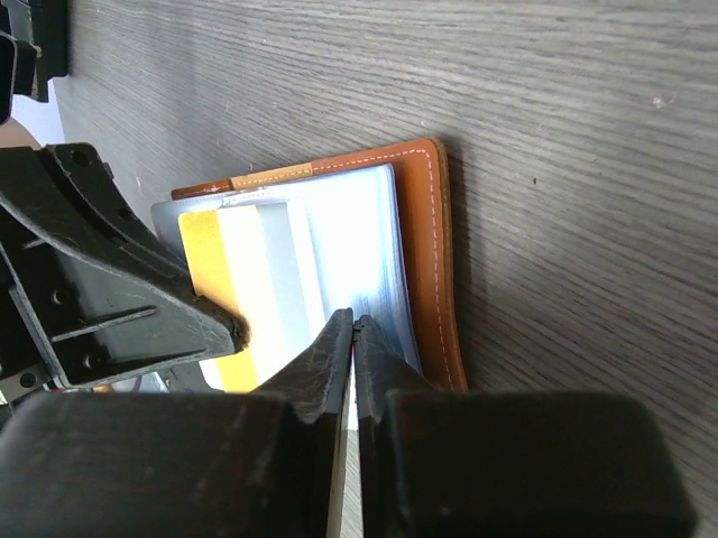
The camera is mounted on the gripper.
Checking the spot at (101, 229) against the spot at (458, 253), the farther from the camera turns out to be the spot at (101, 229).
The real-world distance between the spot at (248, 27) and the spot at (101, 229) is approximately 4.0 inches.
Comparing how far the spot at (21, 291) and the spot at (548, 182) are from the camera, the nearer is the spot at (548, 182).
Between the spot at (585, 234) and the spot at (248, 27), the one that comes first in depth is the spot at (585, 234).
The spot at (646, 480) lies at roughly 1.2 inches from the camera.
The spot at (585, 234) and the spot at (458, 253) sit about 1.4 inches from each other.
